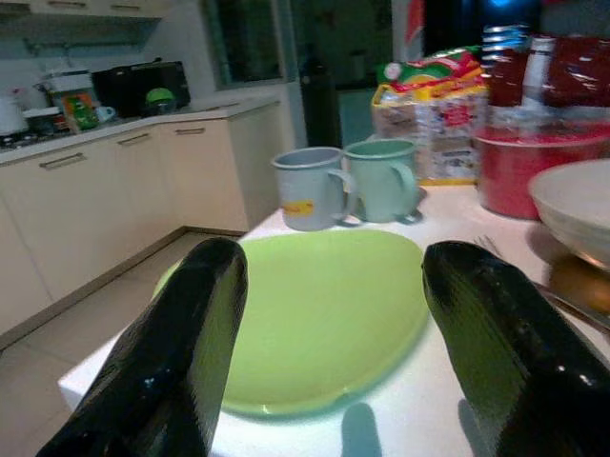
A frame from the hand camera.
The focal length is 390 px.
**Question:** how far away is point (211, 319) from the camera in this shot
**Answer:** 2.8 inches

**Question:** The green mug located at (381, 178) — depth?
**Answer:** 16.5 inches

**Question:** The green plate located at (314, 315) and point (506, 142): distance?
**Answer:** 10.3 inches

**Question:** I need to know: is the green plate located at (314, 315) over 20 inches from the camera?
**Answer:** no

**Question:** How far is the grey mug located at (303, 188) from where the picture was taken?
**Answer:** 16.7 inches

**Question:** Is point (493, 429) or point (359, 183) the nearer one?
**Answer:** point (493, 429)

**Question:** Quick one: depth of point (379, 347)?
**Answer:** 9.8 inches

